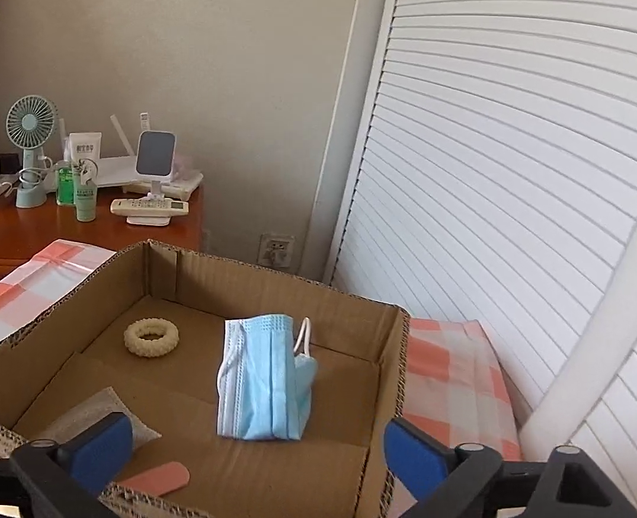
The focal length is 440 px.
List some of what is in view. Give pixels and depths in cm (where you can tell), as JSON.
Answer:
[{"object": "pink strip", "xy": [159, 476], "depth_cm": 23.6}, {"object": "box", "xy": [384, 363]}, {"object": "ring", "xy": [151, 338]}, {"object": "mask", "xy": [263, 381], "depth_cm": 28.4}]

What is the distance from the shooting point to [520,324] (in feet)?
1.497

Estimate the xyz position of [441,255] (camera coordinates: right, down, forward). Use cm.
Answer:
(18.3, -0.8, 64.2)

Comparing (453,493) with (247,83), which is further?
(247,83)

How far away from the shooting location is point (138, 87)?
33.43 inches

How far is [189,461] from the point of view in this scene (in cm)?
25.3

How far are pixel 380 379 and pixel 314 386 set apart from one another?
6.0cm

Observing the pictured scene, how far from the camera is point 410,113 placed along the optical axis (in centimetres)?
76.0

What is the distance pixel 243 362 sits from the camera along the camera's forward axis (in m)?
0.299

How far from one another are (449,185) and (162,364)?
47.8 cm

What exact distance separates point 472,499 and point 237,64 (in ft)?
3.149

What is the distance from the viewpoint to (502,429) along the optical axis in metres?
0.364

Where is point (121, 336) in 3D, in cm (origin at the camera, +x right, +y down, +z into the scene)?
(-17.0, 6.5, 35.1)

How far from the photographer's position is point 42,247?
587 millimetres

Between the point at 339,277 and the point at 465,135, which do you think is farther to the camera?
the point at 339,277

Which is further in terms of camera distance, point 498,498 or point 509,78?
point 509,78

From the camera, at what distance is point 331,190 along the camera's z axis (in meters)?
1.050

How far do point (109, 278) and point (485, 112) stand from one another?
0.501 meters
